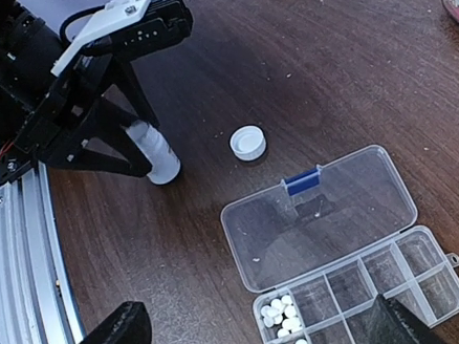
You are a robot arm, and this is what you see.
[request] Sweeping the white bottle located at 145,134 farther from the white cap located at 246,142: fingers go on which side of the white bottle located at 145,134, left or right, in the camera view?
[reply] right
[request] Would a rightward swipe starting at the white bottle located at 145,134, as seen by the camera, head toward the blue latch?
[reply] yes
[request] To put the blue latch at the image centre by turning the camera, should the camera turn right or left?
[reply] right
